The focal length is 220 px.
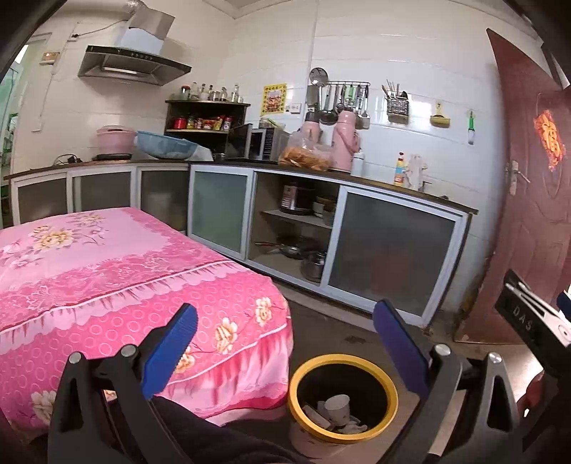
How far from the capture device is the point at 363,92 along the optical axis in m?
1.273

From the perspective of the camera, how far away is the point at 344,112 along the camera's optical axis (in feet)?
3.893

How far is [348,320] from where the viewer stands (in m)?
1.114

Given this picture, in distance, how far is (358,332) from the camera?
104.6 centimetres

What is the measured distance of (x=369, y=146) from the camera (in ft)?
4.483

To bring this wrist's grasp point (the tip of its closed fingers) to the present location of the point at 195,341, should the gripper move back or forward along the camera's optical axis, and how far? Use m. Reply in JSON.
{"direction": "forward", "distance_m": 0.099}

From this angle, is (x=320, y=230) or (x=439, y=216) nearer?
(x=439, y=216)

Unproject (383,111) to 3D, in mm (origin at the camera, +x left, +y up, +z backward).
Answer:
(-701, 939, -1249)

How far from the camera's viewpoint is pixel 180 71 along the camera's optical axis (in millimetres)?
1188

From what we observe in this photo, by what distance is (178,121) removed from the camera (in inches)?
66.79

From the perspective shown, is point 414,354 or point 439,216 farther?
point 439,216

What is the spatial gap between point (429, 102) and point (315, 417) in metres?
1.830

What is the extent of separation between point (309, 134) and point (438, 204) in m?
0.918

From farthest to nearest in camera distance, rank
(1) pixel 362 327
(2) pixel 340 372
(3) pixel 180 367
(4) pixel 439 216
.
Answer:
(1) pixel 362 327 → (4) pixel 439 216 → (2) pixel 340 372 → (3) pixel 180 367

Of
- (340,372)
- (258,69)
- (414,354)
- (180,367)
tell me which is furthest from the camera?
(258,69)

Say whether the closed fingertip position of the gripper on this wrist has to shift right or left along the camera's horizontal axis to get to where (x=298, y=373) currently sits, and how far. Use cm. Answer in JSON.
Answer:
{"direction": "right", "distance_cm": 3.3}

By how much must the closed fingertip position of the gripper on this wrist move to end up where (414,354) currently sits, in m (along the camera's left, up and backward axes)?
(-0.052, -0.010, 0.062)

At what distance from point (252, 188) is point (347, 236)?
605 mm

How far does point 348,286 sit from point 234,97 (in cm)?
199.3

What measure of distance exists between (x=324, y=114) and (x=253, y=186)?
81.6 cm

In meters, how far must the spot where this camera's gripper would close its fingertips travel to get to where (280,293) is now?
0.284

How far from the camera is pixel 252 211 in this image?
1.302 metres

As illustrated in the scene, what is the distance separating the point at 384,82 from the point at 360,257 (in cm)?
131.5

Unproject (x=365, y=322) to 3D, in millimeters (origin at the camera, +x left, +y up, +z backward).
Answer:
(-429, -422, -1067)

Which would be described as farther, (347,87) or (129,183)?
(347,87)

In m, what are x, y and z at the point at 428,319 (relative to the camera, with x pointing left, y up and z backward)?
(-0.704, -0.377, -0.869)

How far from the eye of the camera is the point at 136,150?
129.2 centimetres
